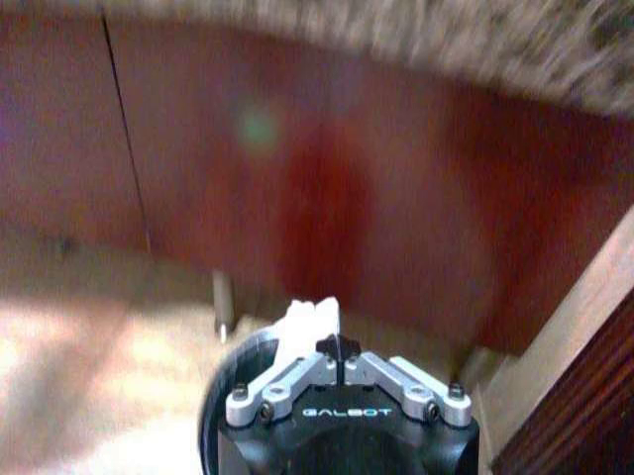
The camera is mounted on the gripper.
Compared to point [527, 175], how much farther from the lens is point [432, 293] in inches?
around 5.1 inches
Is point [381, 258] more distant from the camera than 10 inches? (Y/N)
Y
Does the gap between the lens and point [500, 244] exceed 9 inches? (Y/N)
Y
